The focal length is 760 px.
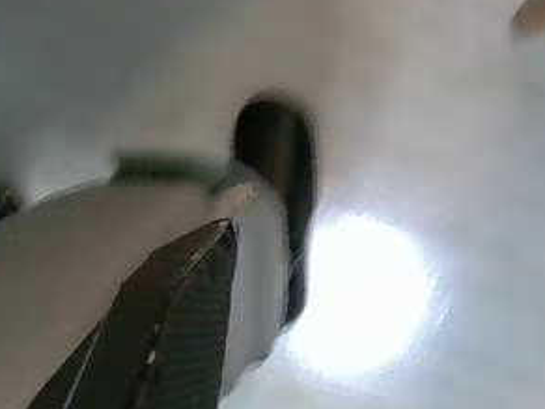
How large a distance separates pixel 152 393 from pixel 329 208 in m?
0.566

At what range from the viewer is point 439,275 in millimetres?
638

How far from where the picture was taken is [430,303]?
64.3 cm

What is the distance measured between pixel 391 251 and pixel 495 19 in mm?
214

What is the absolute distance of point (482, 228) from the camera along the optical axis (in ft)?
2.051

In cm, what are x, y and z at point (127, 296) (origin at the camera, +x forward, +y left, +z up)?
(9.2, 1.6, -1.0)

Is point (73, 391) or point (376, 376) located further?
point (376, 376)

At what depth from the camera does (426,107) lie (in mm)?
618

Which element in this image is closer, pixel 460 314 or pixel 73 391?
pixel 73 391

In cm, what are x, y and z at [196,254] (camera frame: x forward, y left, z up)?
(10.1, 0.9, -0.6)

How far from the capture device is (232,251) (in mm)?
117

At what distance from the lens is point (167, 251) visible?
103 mm

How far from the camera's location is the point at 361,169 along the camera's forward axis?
0.635 metres

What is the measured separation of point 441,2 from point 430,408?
34.7 cm

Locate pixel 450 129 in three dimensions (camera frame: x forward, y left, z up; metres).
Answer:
(0.617, -0.149, 0.062)

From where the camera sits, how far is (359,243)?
644mm

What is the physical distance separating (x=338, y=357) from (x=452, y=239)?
0.141 meters

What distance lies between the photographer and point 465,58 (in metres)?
0.607

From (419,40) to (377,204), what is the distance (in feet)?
0.467
